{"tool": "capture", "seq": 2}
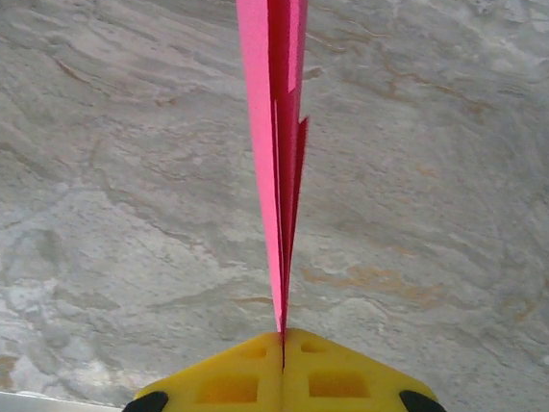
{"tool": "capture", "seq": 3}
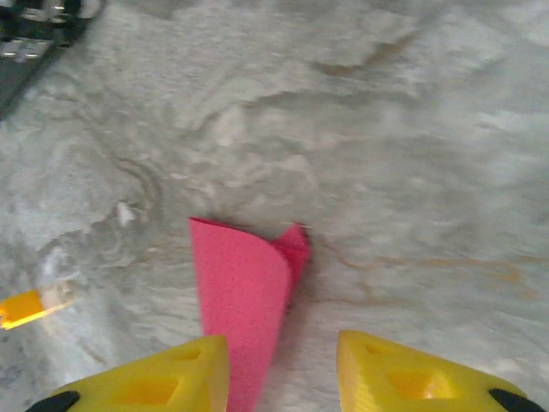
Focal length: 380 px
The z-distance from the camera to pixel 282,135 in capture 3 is sixteen centimetres.
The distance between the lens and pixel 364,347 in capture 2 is twenty centimetres.
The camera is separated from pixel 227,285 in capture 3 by twenty centimetres.
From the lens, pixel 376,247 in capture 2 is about twenty-one centimetres away.
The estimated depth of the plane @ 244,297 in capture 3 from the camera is nineteen centimetres.
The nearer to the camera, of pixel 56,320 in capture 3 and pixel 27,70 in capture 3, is pixel 27,70 in capture 3.
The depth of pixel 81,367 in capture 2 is twenty centimetres.
